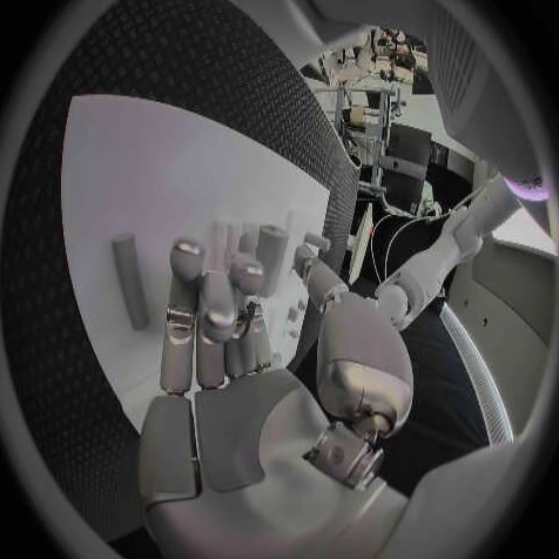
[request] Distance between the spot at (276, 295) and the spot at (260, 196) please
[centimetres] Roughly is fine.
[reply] About 13 centimetres
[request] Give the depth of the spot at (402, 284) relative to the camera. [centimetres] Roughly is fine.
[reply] About 33 centimetres
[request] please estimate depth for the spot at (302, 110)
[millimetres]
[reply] About 170 millimetres
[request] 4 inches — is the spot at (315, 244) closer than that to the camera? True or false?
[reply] False
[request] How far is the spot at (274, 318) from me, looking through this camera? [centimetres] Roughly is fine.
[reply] About 26 centimetres
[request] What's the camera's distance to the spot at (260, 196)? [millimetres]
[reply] About 157 millimetres
